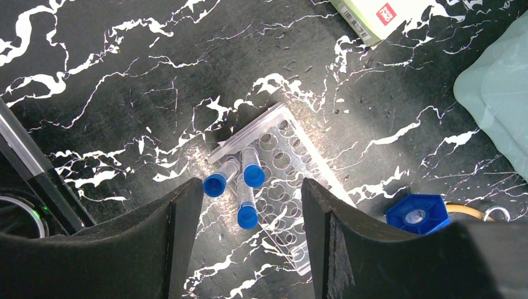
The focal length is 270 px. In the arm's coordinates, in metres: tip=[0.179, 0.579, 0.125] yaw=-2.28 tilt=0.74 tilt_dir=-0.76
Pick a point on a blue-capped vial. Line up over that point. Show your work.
Blue-capped vial: at (253, 172)
Where the gripper would land: (250, 177)
Gap right in the picture ≈ 0.002 m
Gap up in the picture ≈ 0.002 m
Picture right, in the arm's axes = (cos(yaw), sin(yaw)) = (cos(-2.28), sin(-2.28)) = (-0.651, -0.759)
Picture up, in the arm's axes = (-sin(yaw), cos(yaw)) = (0.759, -0.651)
Move = gap right × picture right + gap up × picture up = 0.002 × (-0.651, -0.759) + 0.002 × (0.759, -0.651) = (0.000, -0.003) m
New position = tip + move = (0.179, 0.579) + (0.000, -0.003) = (0.179, 0.576) m
Length of the move = √(0.000² + (-0.003)²) = 0.003 m
Lined up before moving (within 0.02 m)? 0.003 < 0.02, so yes
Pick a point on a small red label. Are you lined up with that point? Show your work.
Small red label: at (385, 14)
Where the gripper would land: (250, 177)
Gap right in the picture ≈ 0.104 m
Gap up in the picture ≈ 0.113 m
Picture right, in the arm's axes = (cos(yaw), sin(yaw)) = (cos(-2.28), sin(-2.28)) = (-0.651, -0.759)
Picture up, in the arm's axes = (-sin(yaw), cos(yaw)) = (0.759, -0.651)
Move = gap right × picture right + gap up × picture up = 0.104 × (-0.651, -0.759) + 0.113 × (0.759, -0.651) = (0.018, -0.152) m
New position = tip + move = (0.179, 0.579) + (0.018, -0.152) = (0.197, 0.427) m
Length of the move = √(0.018² + (-0.152)²) = 0.153 m
Lined up (within 0.02 m)? 0.153 ≥ 0.02, so no
